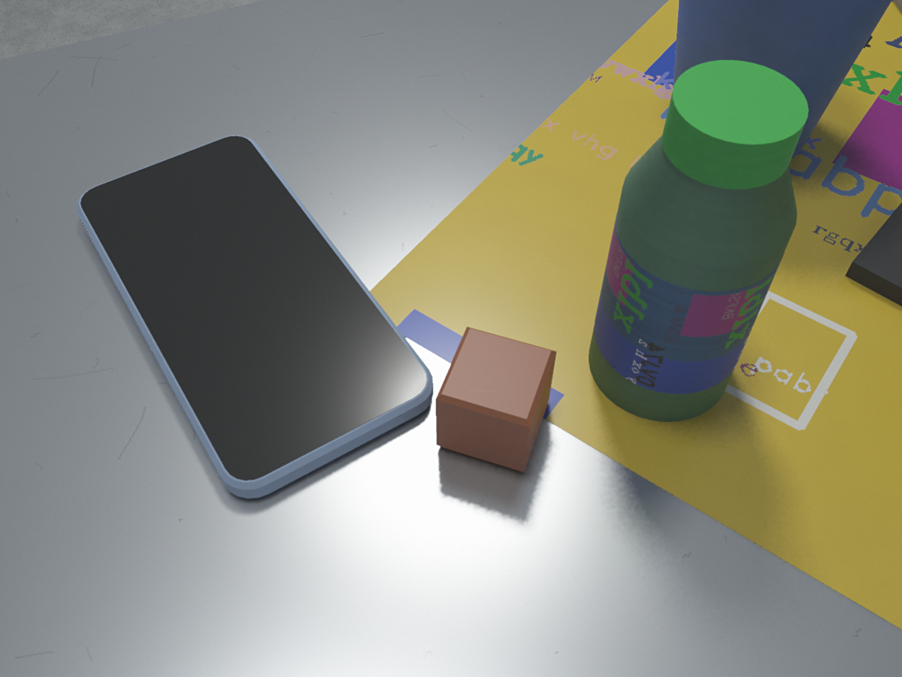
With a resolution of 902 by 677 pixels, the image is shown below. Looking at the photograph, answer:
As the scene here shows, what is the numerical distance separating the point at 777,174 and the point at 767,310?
0.327ft

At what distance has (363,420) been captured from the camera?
0.26 metres

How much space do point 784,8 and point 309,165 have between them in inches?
6.72

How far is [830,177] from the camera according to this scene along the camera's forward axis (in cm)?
33.5

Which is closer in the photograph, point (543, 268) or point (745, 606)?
point (745, 606)

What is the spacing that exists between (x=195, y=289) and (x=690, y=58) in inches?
7.33

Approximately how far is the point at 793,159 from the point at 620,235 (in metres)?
0.14

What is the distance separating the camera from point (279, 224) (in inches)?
12.12

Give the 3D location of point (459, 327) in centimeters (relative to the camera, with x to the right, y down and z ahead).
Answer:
(0.3, -0.4, 29.1)

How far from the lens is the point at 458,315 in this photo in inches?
11.57

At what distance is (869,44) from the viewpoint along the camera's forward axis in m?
0.39

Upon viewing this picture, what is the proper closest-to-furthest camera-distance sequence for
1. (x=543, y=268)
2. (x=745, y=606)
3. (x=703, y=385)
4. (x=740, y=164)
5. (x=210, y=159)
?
(x=740, y=164)
(x=745, y=606)
(x=703, y=385)
(x=543, y=268)
(x=210, y=159)

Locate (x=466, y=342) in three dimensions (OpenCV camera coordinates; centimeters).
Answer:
(0.4, 0.1, 25.4)

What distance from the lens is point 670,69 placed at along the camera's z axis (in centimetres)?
37.4

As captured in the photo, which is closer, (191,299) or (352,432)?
(352,432)

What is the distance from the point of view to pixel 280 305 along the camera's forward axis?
11.26 inches

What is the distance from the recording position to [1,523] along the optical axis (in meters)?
0.25

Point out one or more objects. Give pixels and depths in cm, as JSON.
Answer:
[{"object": "cube", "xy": [494, 398], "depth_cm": 24.2}, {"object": "bottle", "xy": [697, 241], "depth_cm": 21.2}]
